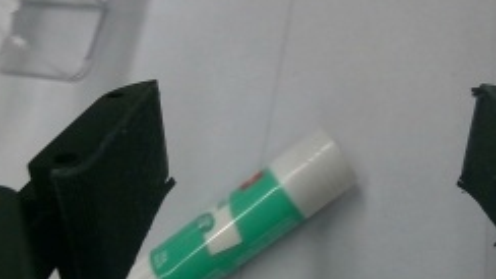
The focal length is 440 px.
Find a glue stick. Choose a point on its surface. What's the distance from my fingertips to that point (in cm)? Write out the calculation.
Where the fingertips would meet: at (306, 133), depth: about 10.8 cm
Glue stick: at (305, 178), depth: about 16.0 cm
Ahead = object depth - fingertip depth = 16.0 - 10.8 = 5.2 cm
Right of the fingertips: about 0.2 cm
Down from the fingertips: about 1.4 cm
Straight-line distance = sqrt(ahead^2 + right^2 + down^2) = sqrt(5.2^2 + 0.2^2 + 1.4^2) = 5.4 cm
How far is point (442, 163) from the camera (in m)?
0.176
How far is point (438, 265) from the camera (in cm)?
16.6
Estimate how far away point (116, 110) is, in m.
0.093
